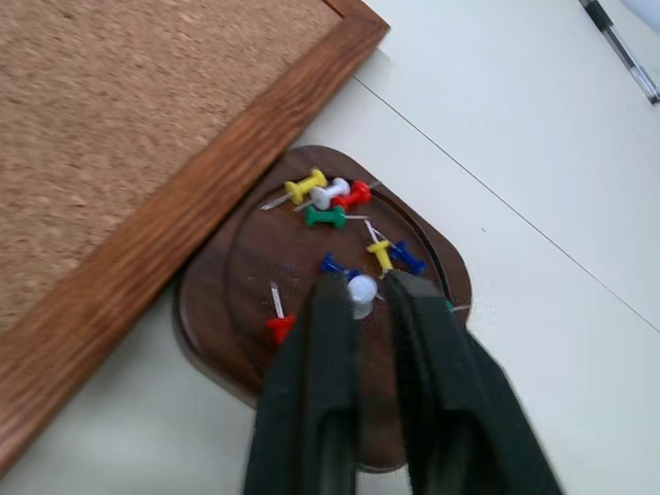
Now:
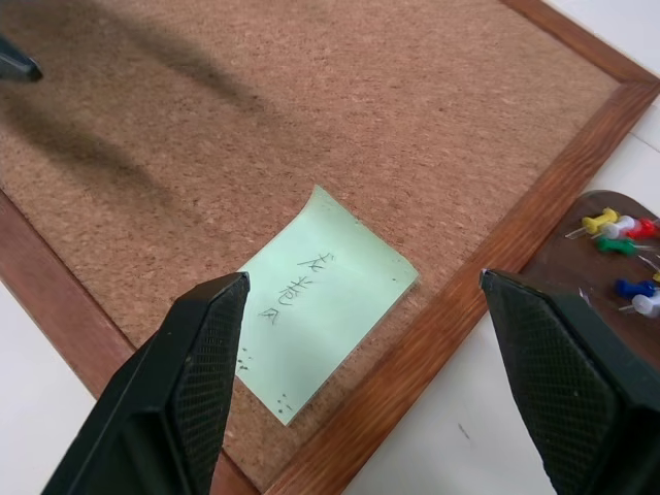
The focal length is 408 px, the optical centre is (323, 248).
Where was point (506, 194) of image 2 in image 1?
[172, 151]
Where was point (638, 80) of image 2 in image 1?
[360, 17]
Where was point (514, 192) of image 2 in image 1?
[184, 148]
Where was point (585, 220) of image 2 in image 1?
[287, 185]
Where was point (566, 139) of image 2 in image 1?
[271, 78]
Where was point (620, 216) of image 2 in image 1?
[331, 179]
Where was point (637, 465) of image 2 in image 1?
on the gripper
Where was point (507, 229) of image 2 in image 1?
[163, 204]
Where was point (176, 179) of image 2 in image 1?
out of view
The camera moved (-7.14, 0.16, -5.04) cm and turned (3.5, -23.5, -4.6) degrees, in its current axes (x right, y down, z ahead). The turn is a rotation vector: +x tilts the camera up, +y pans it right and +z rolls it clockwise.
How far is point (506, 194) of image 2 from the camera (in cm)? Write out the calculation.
In image 1: (172, 151)
Lens distortion: small
Without the rotation = (172, 151) rotated by (-3.5, 23.5, 4.6) degrees = (353, 178)
Parallax in x = 353 - 506 = -153 px
Pixels from centre = 353 - 323 = 30 px
Depth = (focal length * move right - pixels from centre * move ahead) / parallax = (408 * (-7.14) - 30 * (-5.04)) / (-153) = (-2913.12 - (-151.2)) / (-153) = -2761.92 / (-153) = 18.1 cm
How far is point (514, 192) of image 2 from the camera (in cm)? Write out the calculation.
In image 1: (184, 148)
Lens distortion: small
Without the rotation = (184, 148) rotated by (-3.5, 23.5, 4.6) degrees = (364, 175)
Parallax in x = 364 - 514 = -150 px
Pixels from centre = 364 - 323 = 41 px
Depth = (focal length * move right - pixels from centre * move ahead) / parallax = (408 * (-7.14) - 41 * (-5.04)) / (-150) = (-2913.12 - (-206.64)) / (-150) = -2706.48 / (-150) = 18.0 cm
